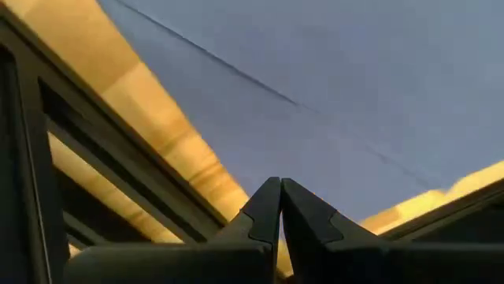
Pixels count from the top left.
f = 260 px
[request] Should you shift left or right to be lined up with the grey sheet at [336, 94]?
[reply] Right, as far as I can tell.
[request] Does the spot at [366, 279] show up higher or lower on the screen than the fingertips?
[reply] In the picture, the spot at [366, 279] appears lower than the fingertips.
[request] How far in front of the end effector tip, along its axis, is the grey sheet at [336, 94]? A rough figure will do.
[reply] Approx. 0.04 metres.
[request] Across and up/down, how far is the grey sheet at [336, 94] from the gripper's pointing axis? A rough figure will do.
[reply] Move 0.04 metres right and 0.03 metres up.
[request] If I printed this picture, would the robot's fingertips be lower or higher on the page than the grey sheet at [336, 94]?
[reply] In the picture, the robot's fingertips appear lower than the grey sheet at [336, 94].
